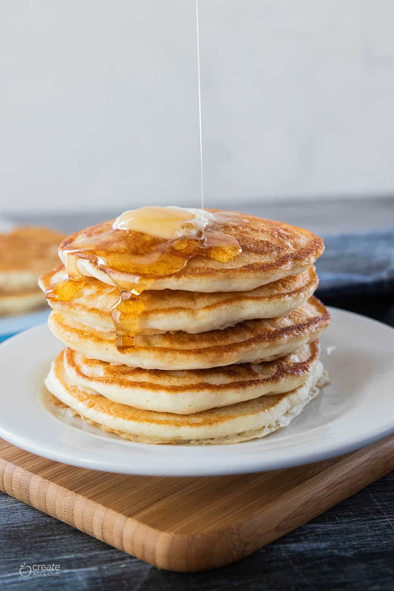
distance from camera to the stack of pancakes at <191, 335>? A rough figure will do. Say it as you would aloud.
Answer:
forty centimetres
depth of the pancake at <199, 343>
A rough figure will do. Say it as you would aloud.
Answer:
thirty-nine centimetres
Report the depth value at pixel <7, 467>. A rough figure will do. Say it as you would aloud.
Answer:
forty-one centimetres
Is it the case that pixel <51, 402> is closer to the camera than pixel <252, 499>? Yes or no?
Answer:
no
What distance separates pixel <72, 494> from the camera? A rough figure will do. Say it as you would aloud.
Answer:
thirty-eight centimetres
